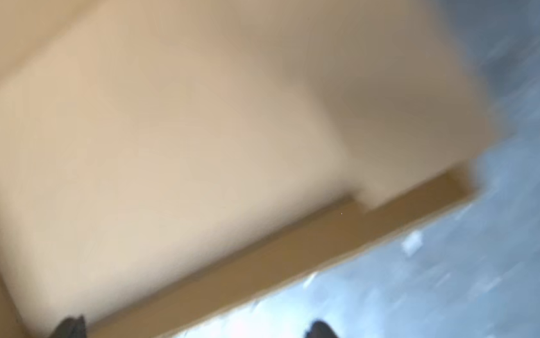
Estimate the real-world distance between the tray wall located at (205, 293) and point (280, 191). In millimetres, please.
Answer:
60 mm
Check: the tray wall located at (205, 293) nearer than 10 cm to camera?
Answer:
Nope
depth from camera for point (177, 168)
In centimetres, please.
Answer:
23.8 cm
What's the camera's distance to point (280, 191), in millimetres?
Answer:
229 mm
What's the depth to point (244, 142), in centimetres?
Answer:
22.9 cm
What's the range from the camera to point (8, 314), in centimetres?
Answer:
26.7 cm
